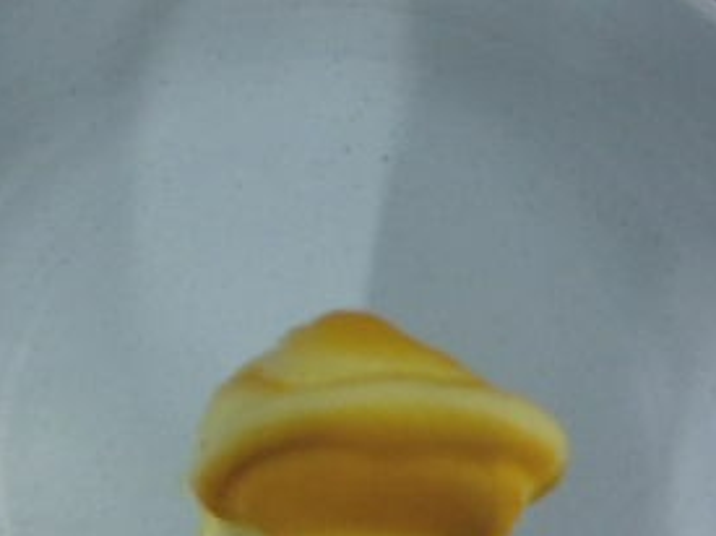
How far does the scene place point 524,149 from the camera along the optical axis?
0.677 ft

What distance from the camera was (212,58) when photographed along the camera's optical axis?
20.0 centimetres

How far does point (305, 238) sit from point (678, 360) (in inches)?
2.63

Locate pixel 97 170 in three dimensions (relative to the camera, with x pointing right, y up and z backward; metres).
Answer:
(-0.045, 0.017, -0.205)

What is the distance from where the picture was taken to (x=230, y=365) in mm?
212

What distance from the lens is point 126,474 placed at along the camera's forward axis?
215 mm

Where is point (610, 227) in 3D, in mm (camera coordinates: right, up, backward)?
(43, 7, -210)

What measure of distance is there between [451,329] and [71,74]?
0.078 meters

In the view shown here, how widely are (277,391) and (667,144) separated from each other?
0.092m

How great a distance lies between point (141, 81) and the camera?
0.658 ft

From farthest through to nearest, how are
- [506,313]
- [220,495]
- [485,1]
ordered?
[506,313], [485,1], [220,495]

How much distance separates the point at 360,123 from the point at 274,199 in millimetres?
20

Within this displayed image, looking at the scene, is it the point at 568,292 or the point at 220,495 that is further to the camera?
the point at 568,292

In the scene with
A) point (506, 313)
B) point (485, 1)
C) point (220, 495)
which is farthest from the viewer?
point (506, 313)

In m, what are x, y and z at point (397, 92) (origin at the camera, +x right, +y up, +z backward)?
(0.007, 0.030, -0.204)

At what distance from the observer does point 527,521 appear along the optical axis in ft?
0.719

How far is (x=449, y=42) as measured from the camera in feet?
0.653

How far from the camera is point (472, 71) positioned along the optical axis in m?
0.202

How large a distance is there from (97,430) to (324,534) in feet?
0.296

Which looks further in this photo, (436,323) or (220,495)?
(436,323)

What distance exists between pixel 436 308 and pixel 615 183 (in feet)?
0.121

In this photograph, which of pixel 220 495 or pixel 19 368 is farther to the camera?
pixel 19 368

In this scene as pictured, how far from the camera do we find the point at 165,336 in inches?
8.31
